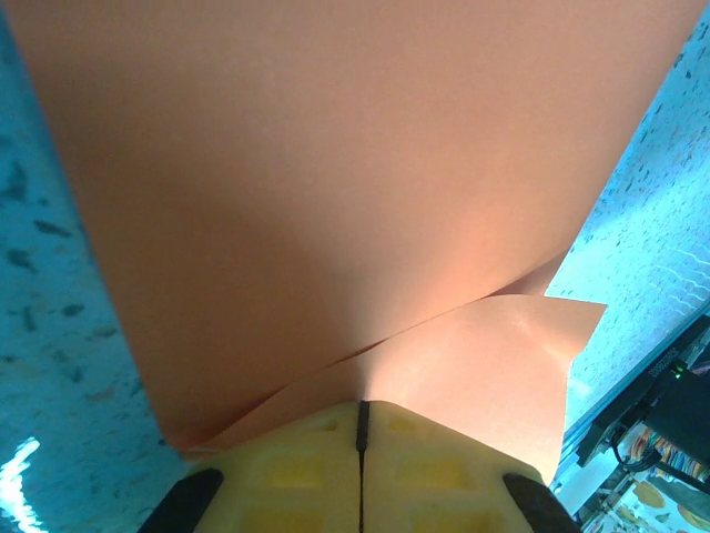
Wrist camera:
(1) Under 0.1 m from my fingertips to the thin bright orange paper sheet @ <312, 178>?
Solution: Yes.
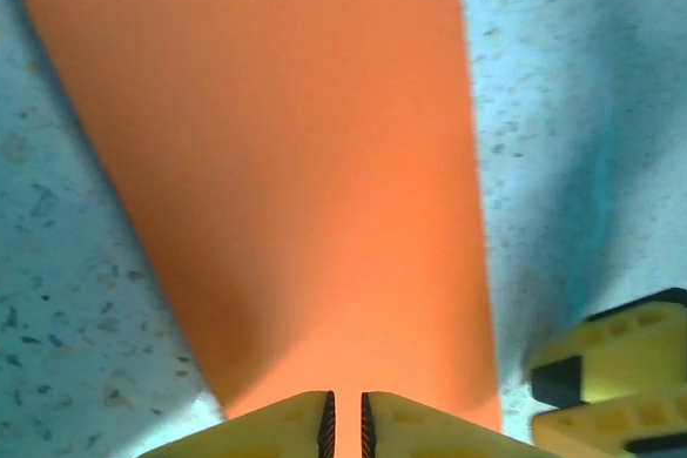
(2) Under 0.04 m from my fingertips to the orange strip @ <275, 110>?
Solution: No.
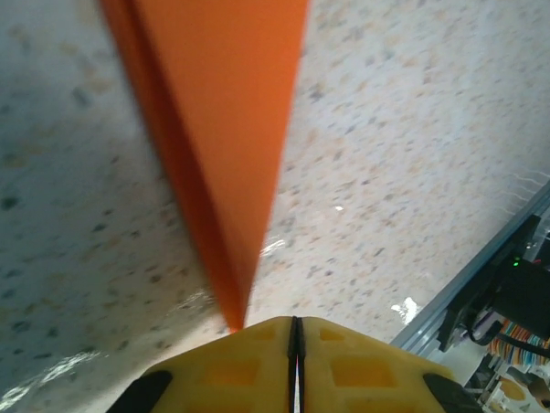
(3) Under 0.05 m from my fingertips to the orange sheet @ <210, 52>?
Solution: No.
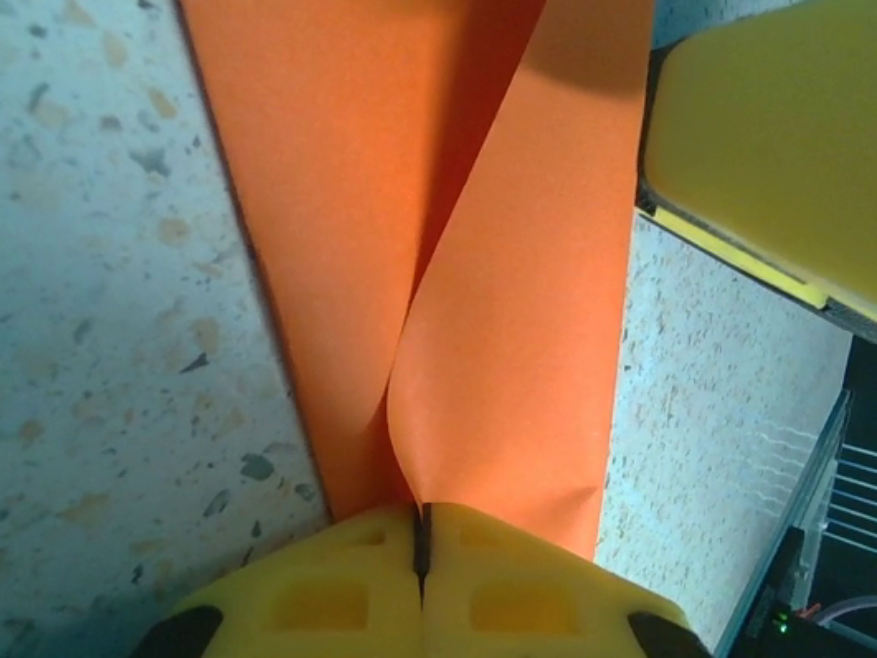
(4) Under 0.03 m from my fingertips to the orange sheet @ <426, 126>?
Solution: No.
